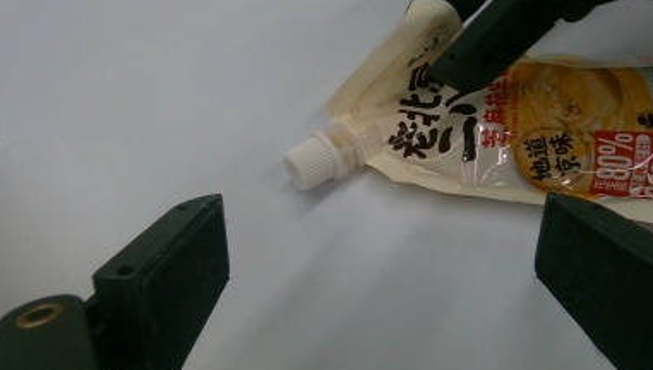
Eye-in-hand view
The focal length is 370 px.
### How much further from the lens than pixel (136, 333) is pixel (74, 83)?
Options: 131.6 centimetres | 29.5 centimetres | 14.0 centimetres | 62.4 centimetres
14.0 centimetres

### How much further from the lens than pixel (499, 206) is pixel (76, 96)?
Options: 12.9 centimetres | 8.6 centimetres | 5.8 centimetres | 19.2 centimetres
5.8 centimetres

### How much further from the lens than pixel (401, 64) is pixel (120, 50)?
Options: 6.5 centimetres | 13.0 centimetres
6.5 centimetres

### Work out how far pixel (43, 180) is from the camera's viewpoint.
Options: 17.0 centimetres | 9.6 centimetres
17.0 centimetres

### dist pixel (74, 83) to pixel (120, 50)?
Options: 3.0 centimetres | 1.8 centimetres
3.0 centimetres

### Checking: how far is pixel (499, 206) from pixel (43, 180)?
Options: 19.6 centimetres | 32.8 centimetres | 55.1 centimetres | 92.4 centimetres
19.6 centimetres

